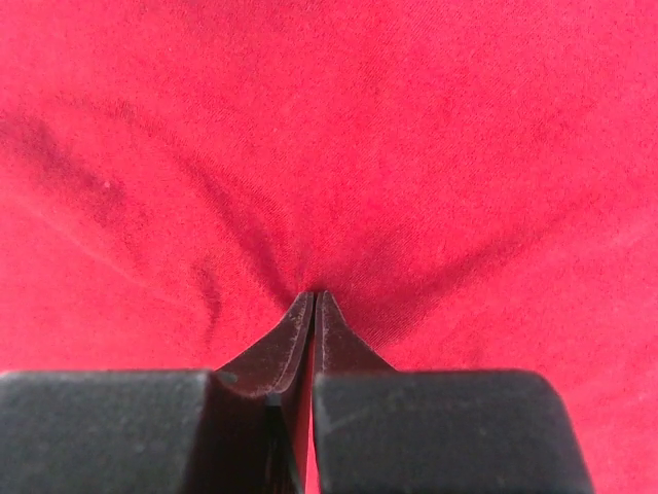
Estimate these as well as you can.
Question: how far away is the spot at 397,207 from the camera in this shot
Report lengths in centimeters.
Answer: Approximately 13.0 cm.

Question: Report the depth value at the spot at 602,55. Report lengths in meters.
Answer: The depth is 0.103 m.

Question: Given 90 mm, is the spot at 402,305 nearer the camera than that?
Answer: Nope

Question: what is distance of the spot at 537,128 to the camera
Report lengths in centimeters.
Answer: 11.3 cm from the camera.

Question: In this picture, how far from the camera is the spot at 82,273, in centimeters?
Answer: The camera is 16.3 cm from the spot at 82,273.

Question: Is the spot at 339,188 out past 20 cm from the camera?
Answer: Nope

